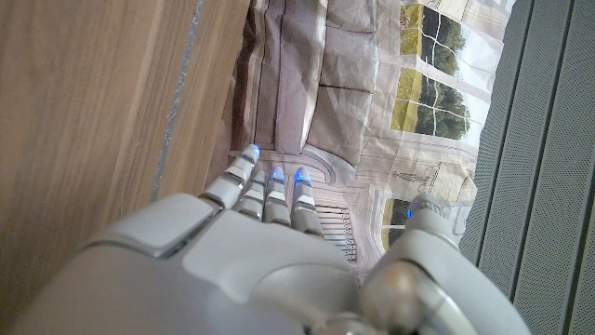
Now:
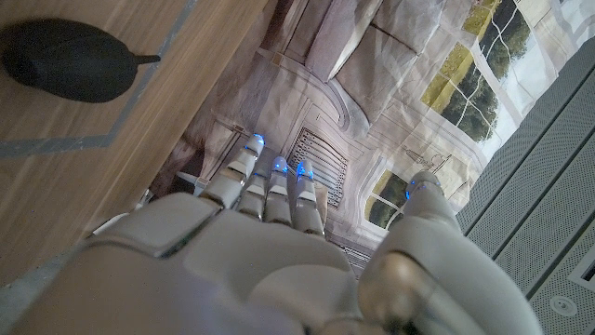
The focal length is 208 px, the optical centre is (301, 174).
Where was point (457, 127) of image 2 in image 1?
[435, 136]
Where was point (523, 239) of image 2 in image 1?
[547, 189]
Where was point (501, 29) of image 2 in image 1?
[434, 36]
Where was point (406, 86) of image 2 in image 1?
[373, 122]
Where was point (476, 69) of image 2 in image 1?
[428, 79]
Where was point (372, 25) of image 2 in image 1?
[321, 86]
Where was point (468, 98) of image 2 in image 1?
[433, 106]
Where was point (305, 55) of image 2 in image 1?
[272, 141]
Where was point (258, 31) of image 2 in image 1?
[224, 137]
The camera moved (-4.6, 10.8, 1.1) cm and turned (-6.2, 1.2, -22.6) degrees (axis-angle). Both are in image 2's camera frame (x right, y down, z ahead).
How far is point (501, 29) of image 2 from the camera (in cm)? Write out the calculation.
Same point in image 1: (434, 36)
Lens distortion: small, but non-square pixels can throw off triangulation
Estimated depth ≈ 56.4 cm
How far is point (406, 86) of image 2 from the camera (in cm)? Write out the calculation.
Same point in image 1: (373, 122)
Lens distortion: small, but non-square pixels can throw off triangulation
Estimated depth ≈ 55.0 cm
